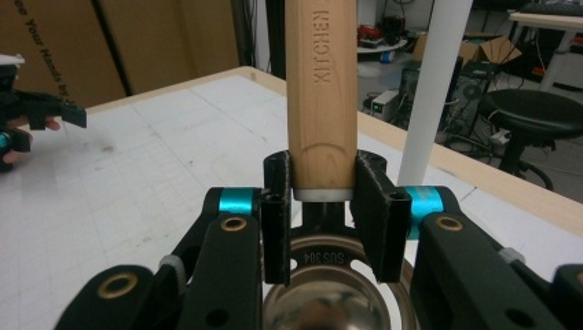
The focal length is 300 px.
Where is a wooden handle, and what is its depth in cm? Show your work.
Location: (321, 19)
Opposite edges: (288, 101), (355, 100)
Size in pixels = sqrt((355 - 288)^2 + (101 - 100)^2) = 67 px
Real size ≈ 2.3 cm
Distance = focal length * real size / size in pixels = 300 * 2.3 / 67 = 10.3 cm
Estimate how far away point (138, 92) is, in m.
1.77
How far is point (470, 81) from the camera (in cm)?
150.7
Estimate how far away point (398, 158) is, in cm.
40.4
